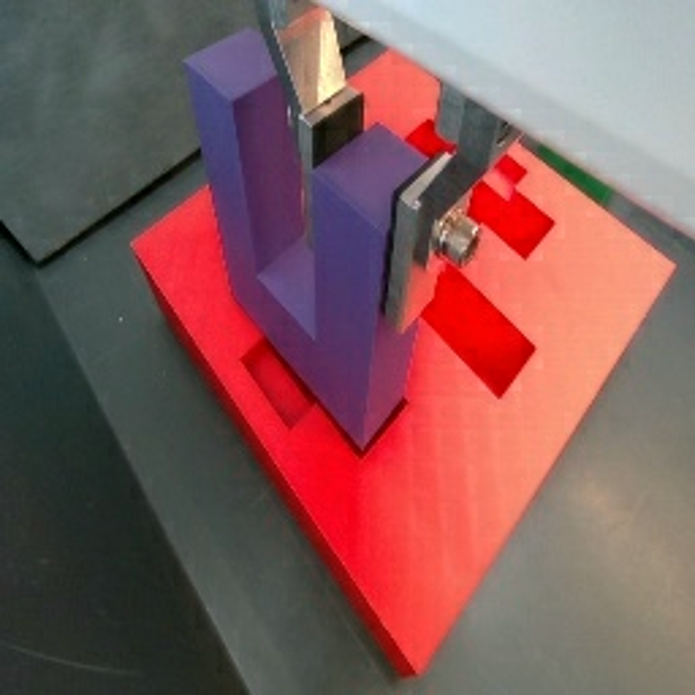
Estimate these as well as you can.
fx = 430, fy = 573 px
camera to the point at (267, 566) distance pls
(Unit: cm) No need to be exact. Around 23 centimetres
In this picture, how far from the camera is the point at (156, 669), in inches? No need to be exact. Around 7 inches
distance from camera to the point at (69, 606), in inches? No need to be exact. Around 6 inches
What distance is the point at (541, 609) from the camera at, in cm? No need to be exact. Around 22 centimetres
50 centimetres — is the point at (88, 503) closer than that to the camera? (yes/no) Yes
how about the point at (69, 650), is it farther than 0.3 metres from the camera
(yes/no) No
